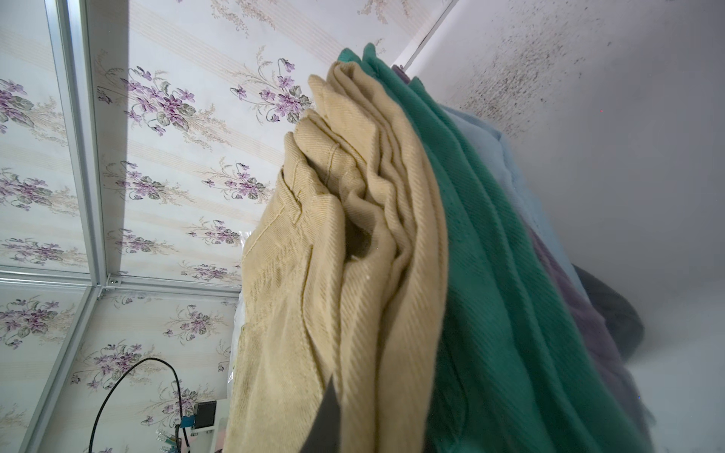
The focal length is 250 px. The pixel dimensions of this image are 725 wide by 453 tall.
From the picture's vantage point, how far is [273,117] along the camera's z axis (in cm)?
47.7

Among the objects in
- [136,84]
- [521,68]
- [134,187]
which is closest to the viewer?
[521,68]

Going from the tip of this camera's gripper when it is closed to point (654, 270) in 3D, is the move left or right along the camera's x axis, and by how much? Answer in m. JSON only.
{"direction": "right", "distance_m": 0.168}

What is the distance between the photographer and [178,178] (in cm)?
55.5

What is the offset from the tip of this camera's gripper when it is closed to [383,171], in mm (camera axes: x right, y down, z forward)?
(7, -73, 17)

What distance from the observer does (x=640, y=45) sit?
17.6 cm

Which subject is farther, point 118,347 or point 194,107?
point 118,347

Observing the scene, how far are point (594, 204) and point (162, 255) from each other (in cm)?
95.8

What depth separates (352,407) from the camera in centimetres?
6.4

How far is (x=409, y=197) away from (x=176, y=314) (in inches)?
40.70

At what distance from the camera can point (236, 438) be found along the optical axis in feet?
0.63

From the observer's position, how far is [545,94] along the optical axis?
0.22 m

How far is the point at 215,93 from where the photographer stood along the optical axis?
0.43 meters

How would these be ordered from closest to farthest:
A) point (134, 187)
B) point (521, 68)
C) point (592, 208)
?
point (592, 208), point (521, 68), point (134, 187)

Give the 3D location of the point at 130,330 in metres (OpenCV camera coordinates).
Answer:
(-0.708, 0.298, 0.766)

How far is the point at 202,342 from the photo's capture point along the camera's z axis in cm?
85.6

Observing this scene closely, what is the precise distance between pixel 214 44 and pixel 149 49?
0.09 meters

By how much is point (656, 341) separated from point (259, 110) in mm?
544

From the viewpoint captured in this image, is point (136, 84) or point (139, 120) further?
point (139, 120)

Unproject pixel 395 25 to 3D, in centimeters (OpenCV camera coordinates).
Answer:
(4.7, -28.5, 38.9)

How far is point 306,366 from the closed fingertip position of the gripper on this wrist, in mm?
54

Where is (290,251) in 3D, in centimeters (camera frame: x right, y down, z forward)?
(-5.6, 1.8, 19.0)

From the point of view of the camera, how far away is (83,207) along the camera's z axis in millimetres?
508

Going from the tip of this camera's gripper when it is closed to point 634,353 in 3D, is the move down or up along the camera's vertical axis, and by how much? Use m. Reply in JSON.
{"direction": "down", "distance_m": 0.019}

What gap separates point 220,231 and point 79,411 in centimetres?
53.2

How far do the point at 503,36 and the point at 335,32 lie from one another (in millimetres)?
242

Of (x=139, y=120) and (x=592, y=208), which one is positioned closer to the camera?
(x=592, y=208)
